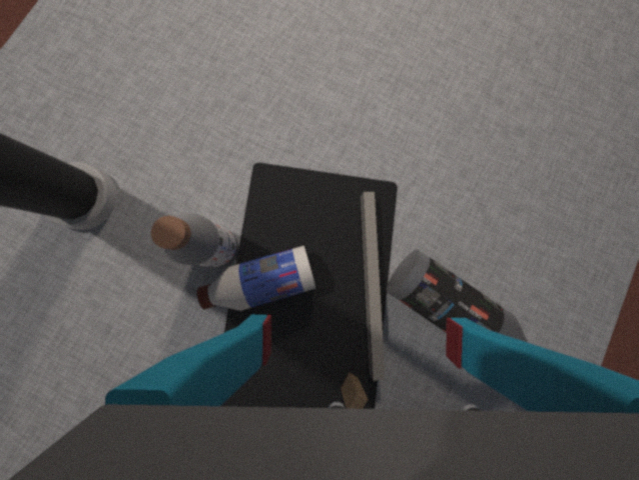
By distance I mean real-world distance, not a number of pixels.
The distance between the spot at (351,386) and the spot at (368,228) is 199 millimeters.
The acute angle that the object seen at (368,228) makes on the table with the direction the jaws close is 87°.
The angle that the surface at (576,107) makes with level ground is 0°.
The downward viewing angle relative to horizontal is 83°.
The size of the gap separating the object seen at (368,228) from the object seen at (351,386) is 17 millimeters.
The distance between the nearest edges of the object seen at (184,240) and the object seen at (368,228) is 176 millimeters.
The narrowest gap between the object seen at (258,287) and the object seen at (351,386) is 123 millimeters.
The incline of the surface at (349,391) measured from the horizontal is 90°.
